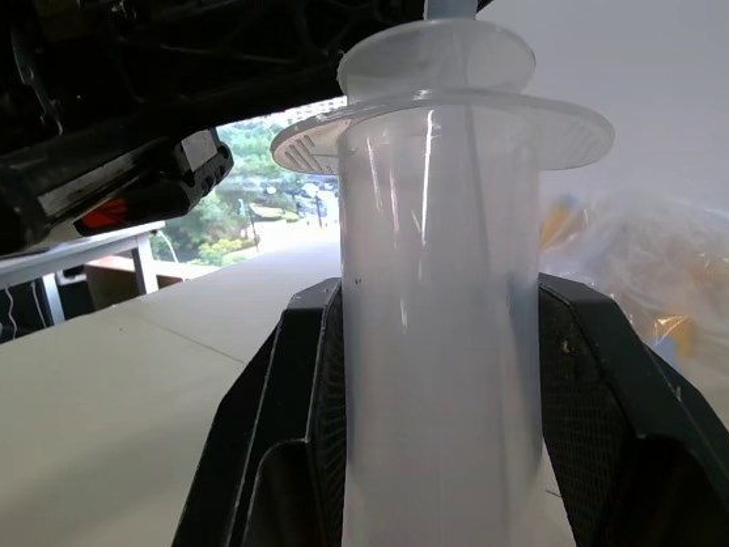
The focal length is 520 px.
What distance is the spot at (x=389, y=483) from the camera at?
8.4cm.

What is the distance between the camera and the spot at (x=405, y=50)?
8.3cm.

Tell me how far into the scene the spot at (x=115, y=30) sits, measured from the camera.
9.7cm.

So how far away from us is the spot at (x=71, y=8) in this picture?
9.8cm.

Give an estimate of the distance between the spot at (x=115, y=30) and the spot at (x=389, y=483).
9.7cm.

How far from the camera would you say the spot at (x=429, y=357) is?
8.0cm.

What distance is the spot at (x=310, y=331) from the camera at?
7.7cm.

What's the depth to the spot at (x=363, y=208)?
8.6cm.

